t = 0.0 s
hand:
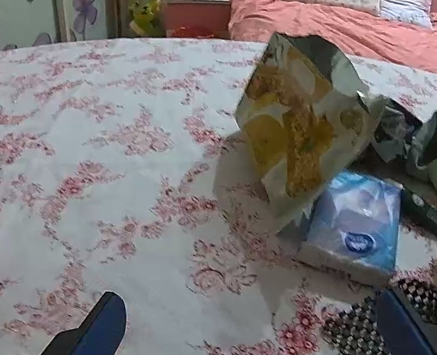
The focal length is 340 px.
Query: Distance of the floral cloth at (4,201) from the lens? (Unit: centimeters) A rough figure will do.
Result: 21 centimeters.
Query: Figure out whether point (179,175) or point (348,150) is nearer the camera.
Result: Point (348,150).
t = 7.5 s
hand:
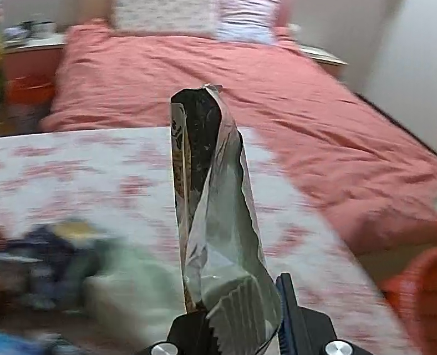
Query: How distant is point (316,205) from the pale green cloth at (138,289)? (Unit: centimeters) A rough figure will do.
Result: 68 centimeters.
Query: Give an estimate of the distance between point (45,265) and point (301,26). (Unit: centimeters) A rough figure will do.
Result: 284 centimeters.
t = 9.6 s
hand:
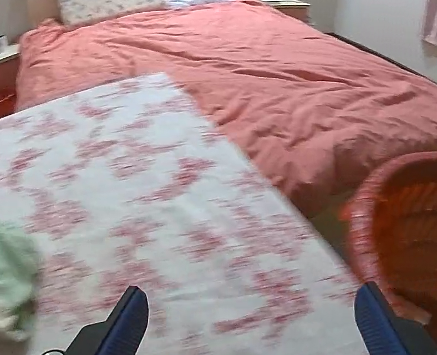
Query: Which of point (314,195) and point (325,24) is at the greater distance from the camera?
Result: Point (325,24).
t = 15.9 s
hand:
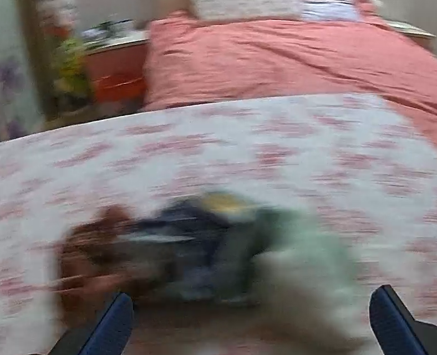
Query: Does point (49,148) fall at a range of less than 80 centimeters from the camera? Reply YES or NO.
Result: YES.
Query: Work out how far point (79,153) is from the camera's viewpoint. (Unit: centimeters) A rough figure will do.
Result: 36 centimeters.
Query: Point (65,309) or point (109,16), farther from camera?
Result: Point (109,16).
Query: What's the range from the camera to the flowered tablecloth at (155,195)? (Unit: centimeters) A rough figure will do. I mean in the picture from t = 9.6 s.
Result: 26 centimeters.
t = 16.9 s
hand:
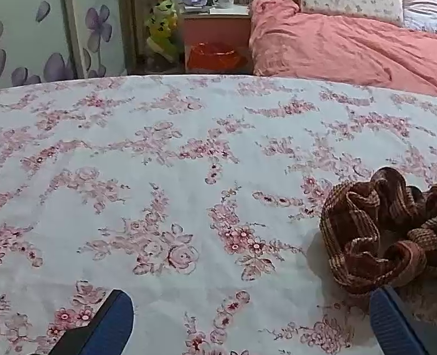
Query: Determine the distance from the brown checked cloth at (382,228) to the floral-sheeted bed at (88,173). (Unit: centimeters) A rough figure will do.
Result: 21 centimeters.
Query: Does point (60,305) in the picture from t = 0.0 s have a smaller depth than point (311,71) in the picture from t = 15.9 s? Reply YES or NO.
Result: YES.
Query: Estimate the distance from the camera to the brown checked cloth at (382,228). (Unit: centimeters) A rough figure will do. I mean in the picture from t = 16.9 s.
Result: 18 centimeters.
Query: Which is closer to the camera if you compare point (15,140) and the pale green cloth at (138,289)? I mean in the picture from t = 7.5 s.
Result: The pale green cloth at (138,289).
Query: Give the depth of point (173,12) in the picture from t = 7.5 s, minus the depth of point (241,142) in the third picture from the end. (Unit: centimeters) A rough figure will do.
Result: 122 centimeters.
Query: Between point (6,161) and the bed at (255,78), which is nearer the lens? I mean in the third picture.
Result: Point (6,161).
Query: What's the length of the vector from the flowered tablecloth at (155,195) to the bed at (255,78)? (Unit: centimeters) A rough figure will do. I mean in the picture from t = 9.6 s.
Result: 91 centimeters.
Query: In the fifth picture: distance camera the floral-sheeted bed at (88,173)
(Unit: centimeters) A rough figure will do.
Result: 25 centimeters.
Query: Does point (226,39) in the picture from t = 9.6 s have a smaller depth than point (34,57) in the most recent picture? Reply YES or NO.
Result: NO.
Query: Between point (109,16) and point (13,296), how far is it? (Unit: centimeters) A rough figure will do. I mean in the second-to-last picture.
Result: 231 centimeters.
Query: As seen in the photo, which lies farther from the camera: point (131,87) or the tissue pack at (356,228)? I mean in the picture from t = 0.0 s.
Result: Point (131,87).
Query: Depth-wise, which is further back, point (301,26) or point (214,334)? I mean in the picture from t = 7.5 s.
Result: Point (301,26).
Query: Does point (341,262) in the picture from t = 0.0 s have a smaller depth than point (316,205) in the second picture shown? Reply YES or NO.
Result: YES.
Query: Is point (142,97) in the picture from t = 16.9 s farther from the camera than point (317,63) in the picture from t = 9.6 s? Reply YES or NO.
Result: NO.
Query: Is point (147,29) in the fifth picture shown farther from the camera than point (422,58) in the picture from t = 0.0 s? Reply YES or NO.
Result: YES.
